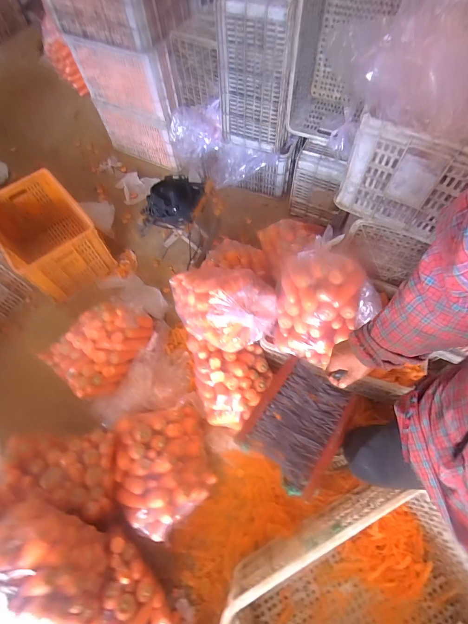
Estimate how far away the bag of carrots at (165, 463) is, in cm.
96.9
